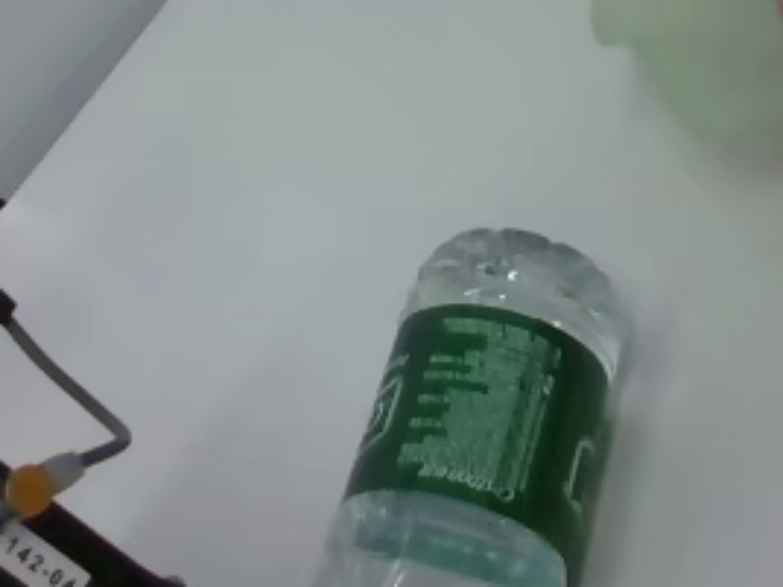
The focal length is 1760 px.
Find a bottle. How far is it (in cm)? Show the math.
Pixel: (448, 570)
Opposite edges: (354, 461), (589, 532)
Apparent span = √((589 - 354)² + (532 - 461)²) = 245 px
Physical span ≈ 6.1 cm
Depth = focal length · physical span / apparent span = 1760 · 6.1 / 245 = 43.8 cm
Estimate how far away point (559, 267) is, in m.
0.476
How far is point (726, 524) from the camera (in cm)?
43.1
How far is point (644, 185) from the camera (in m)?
0.538
